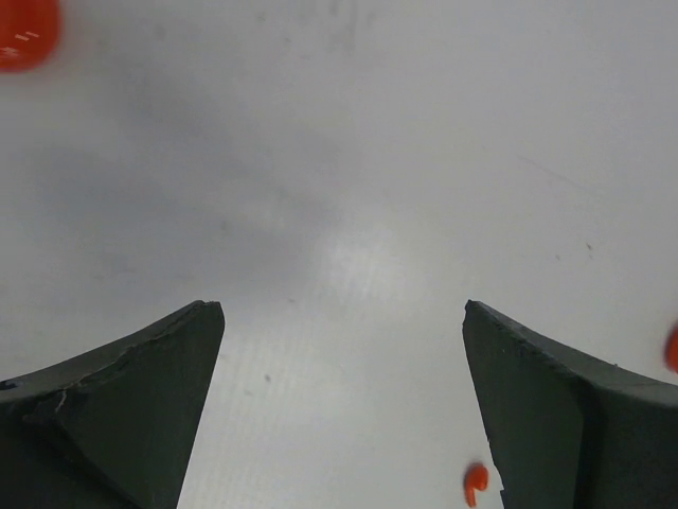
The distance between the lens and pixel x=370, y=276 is 24 centimetres.
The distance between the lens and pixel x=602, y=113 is 27 centimetres.
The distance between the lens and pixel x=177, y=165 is 20 centimetres.
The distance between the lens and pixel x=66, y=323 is 20 centimetres.
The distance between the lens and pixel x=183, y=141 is 20 centimetres.
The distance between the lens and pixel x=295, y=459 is 25 centimetres.
